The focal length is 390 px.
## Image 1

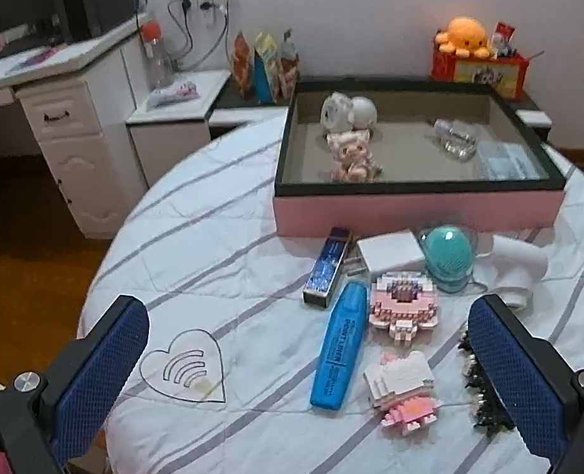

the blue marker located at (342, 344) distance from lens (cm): 26.4
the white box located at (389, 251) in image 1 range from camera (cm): 31.5
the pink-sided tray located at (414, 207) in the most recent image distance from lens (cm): 32.8
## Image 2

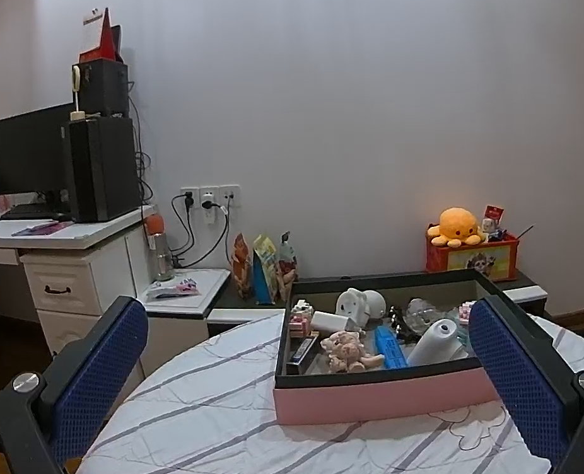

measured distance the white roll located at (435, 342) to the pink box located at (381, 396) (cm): 8.9
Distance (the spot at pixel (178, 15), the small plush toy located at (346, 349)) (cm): 148.8
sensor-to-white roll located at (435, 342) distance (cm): 37.7
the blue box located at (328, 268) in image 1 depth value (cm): 31.5
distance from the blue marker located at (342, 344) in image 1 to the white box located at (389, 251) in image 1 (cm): 9.2
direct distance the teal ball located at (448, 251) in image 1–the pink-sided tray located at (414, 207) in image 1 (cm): 5.2
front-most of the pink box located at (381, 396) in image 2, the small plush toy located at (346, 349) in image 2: pink box
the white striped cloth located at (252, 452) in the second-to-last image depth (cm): 22.2
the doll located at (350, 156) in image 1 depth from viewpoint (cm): 37.8
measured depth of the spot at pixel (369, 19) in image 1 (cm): 124.8
